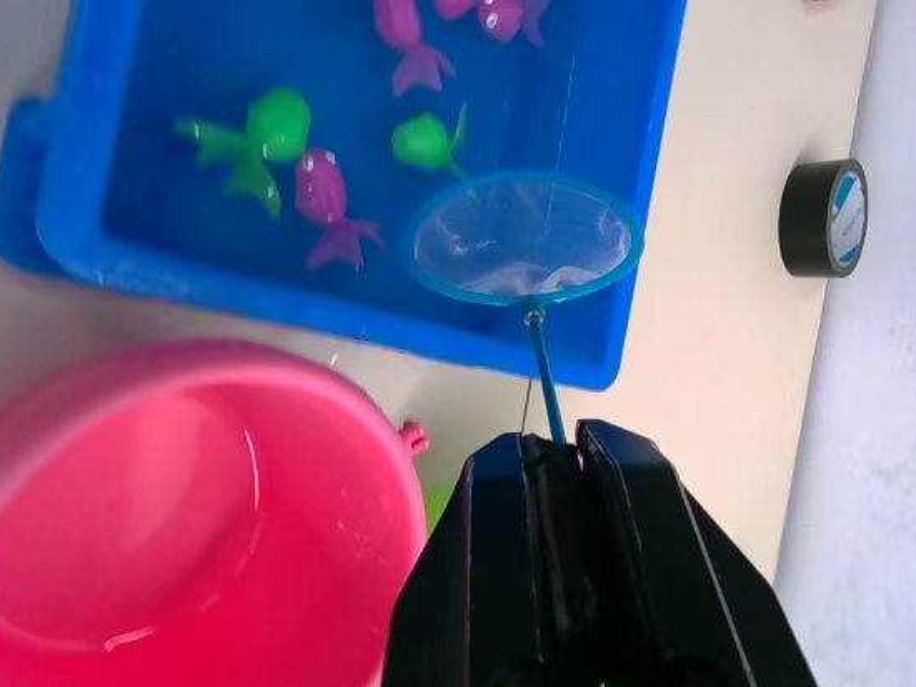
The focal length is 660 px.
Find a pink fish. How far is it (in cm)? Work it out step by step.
Position in the image: (320, 182)
Opposite edges: (324, 149), (347, 262)
Apparent span = √((347 − 324)² + (262 − 149)²) = 115 px
Actual span ≈ 3.6 cm
Depth = focal length × actual span / apparent span = 660 × 3.6 / 115 = 20.7 cm
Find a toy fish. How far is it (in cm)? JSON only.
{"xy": [278, 117], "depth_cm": 19.0}
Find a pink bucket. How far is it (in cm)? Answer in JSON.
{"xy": [205, 516], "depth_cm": 20.3}
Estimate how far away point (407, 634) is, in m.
0.060
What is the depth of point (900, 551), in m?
0.571
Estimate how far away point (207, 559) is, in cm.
20.3
